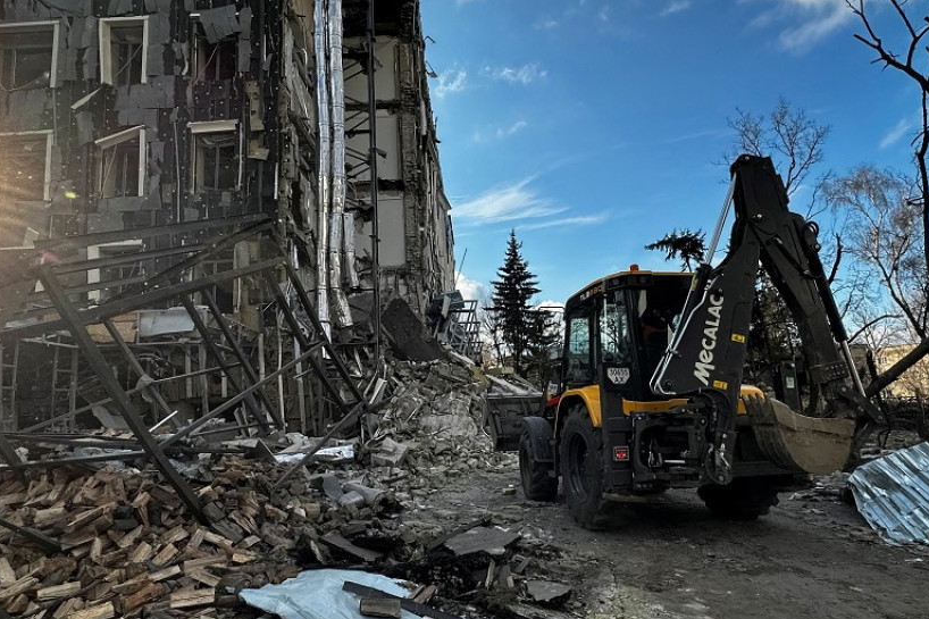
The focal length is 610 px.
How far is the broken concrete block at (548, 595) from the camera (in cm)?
483.6
